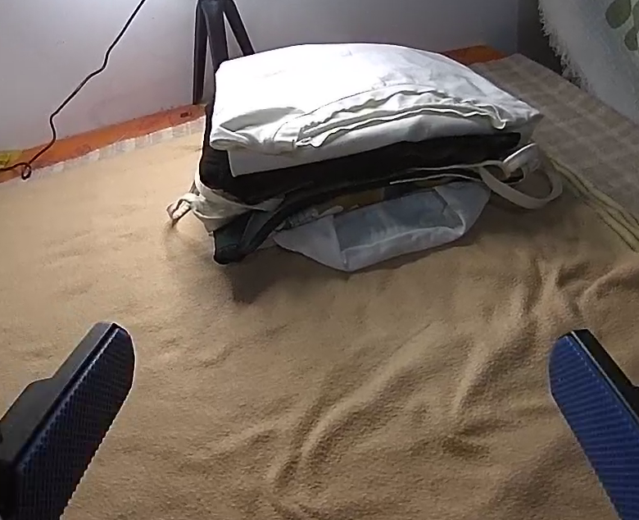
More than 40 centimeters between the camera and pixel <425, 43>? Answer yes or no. yes
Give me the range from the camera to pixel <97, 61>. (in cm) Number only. 57.9
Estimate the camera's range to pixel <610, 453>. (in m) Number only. 0.080
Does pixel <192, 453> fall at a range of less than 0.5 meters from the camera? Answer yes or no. yes
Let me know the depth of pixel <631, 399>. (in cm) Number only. 7.9
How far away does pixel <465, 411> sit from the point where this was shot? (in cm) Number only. 27.8
